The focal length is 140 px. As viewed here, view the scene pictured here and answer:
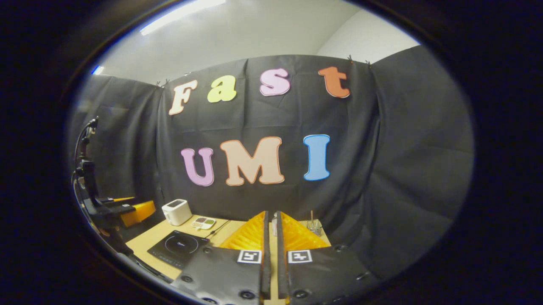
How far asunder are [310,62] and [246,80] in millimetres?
498

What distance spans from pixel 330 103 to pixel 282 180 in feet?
2.102

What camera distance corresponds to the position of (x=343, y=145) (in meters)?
0.791

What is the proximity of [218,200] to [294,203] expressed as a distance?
1.770 feet

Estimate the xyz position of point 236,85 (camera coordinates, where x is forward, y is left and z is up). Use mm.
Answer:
(790, 241, 542)

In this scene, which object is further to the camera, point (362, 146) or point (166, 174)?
point (166, 174)

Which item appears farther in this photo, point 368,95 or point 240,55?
point 240,55

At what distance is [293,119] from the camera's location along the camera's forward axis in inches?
31.08

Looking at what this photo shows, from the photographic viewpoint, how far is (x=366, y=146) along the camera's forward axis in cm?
77.3

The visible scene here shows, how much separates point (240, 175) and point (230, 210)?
0.328 meters

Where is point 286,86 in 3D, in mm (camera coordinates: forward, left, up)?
(783, -91, 517)

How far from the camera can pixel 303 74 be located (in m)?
0.759

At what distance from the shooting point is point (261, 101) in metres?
0.793

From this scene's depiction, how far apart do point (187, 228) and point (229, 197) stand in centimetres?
43.5

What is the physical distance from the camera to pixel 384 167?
668 mm

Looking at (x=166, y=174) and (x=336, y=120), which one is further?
(x=166, y=174)

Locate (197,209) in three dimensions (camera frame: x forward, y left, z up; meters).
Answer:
(0.898, 0.608, -0.489)

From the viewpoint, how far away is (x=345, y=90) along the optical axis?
0.749m

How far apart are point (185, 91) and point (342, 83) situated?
1227 millimetres

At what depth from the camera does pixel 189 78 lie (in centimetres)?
80.7

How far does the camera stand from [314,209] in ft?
2.750
